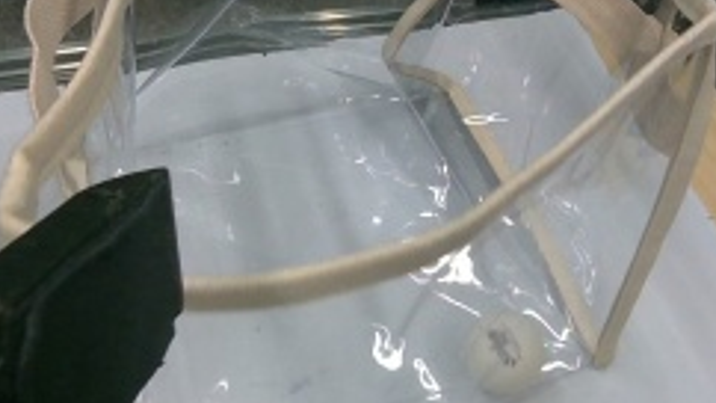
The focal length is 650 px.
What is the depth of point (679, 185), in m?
0.251
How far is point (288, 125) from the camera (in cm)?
41.3
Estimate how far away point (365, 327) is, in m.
0.339
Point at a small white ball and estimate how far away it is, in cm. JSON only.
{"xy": [504, 360], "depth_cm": 33.7}
